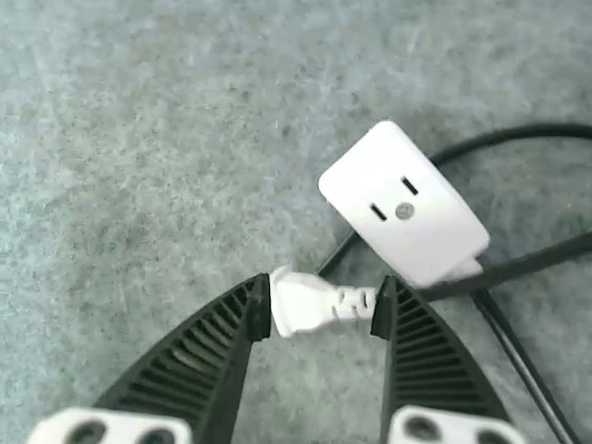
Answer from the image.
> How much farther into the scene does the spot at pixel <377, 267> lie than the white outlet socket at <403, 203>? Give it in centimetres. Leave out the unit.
2.7
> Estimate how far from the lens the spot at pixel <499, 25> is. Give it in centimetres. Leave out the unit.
14.1
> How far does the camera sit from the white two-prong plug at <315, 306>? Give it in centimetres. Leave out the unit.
13.9
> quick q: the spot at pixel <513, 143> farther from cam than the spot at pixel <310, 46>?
no
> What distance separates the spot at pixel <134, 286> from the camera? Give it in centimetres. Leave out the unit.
18.7
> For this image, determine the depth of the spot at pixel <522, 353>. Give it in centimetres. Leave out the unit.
13.3
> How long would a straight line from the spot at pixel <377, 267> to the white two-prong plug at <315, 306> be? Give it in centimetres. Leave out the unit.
2.8
